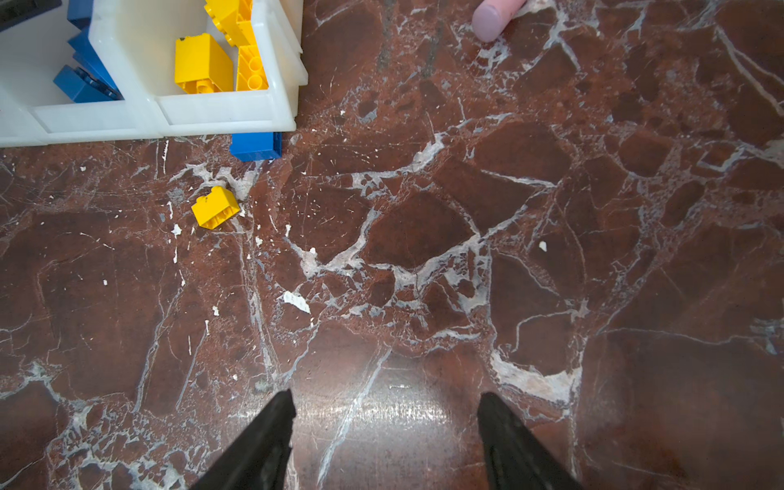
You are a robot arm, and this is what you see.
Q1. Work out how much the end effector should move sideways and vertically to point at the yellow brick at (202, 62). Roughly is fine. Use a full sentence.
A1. The end effector points straight at the yellow brick at (202, 62) after shifting 6 in to the left and 4 in up.

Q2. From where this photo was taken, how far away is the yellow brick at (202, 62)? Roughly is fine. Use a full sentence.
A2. The picture puts the yellow brick at (202, 62) at a depth of 9 in.

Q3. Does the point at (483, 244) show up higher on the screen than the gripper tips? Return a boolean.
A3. True.

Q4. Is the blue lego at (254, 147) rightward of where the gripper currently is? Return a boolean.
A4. False

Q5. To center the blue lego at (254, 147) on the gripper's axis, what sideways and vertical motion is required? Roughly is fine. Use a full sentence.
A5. The gripper should go 4 in to the left and 2 in up.

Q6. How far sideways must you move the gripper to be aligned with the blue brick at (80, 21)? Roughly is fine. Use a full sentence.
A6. The off-center distance of the blue brick at (80, 21) from the gripper centerline is 10 in to the left.

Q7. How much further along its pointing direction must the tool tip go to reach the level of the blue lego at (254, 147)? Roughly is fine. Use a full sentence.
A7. Along the gripper's pointing direction, the blue lego at (254, 147) lies ahead of the fingertips by 7 in.

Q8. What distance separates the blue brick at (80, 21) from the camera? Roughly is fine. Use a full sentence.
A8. Relative to the camera, the blue brick at (80, 21) sits at a depth of 9 in.

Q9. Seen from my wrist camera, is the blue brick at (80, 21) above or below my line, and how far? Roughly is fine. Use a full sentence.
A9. The up/down offset of the blue brick at (80, 21) from the tool axis, in the tool frame, is 6 in up.

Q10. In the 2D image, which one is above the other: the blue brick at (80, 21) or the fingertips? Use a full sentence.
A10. In the 2D image, the blue brick at (80, 21) is above the fingertips.

